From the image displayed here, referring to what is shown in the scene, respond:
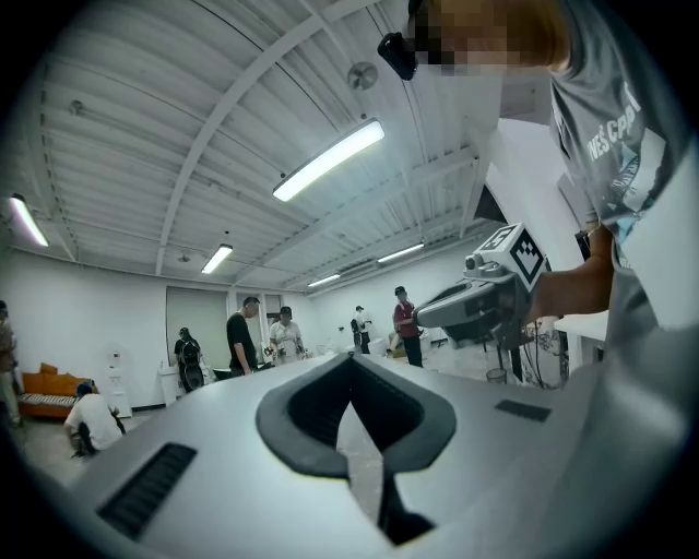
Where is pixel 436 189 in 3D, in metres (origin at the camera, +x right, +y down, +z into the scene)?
(1.457, -1.495, 2.407)

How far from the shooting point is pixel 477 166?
5.440 feet

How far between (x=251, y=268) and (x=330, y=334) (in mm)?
3266

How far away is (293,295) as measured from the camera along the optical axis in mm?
5083

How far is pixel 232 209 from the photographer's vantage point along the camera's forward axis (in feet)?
6.07

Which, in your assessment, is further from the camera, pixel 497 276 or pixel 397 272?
pixel 397 272

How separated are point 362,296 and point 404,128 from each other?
172.17 inches

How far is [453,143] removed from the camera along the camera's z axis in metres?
1.53

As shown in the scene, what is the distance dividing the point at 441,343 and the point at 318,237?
4.42 m

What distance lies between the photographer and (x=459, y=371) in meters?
2.23

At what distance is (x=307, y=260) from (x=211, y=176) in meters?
2.92

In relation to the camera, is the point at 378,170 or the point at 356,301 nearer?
the point at 378,170

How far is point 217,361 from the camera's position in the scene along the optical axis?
3167mm

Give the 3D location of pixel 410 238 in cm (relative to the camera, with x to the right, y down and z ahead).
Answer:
(137.1, -89.7, 358.6)

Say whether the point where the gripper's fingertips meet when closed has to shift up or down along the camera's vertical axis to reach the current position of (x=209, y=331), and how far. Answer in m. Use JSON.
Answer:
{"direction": "down", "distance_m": 1.275}

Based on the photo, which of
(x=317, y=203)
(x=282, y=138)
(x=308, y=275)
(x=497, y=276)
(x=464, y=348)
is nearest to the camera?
(x=497, y=276)

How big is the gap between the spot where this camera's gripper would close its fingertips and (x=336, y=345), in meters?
5.56

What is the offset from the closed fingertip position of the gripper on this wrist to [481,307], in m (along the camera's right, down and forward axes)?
(0.142, -0.020, 0.048)

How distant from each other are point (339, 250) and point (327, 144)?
2.66 metres

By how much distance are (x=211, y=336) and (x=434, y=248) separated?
20.910ft

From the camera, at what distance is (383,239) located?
12.683 ft

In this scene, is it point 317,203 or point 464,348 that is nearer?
point 317,203

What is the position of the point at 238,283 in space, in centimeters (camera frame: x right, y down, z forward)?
(-292.7, 14.7, 386.4)

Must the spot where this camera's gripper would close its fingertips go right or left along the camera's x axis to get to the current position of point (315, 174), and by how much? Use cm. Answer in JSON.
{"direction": "left", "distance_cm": 33.5}

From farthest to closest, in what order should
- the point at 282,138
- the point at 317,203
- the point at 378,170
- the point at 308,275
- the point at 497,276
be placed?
1. the point at 308,275
2. the point at 317,203
3. the point at 378,170
4. the point at 282,138
5. the point at 497,276

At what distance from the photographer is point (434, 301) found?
202 millimetres

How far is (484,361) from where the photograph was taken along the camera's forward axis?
86.79 inches
